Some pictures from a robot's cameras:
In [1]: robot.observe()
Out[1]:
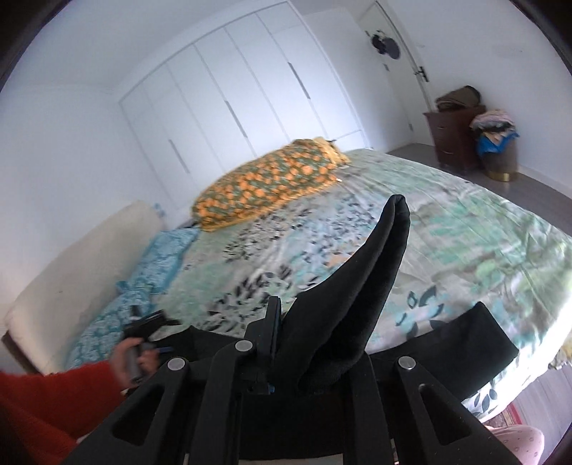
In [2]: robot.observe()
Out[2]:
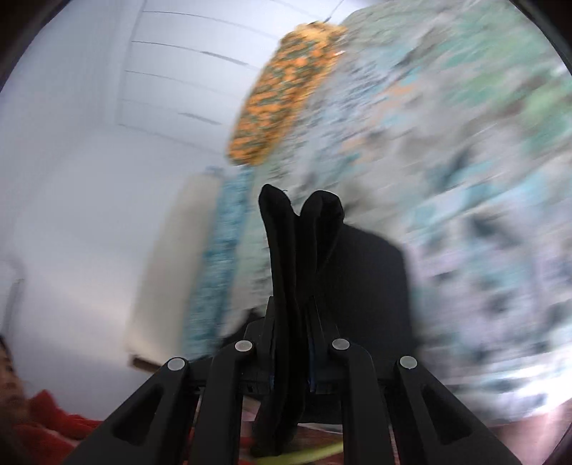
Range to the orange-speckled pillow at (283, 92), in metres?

0.87

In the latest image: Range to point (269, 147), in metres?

1.24

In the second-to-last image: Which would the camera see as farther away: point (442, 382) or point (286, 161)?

point (286, 161)

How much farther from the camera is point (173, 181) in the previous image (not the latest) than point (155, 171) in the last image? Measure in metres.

0.38

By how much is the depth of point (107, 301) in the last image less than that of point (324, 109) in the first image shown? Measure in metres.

0.90

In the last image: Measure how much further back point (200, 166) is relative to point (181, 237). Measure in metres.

0.77

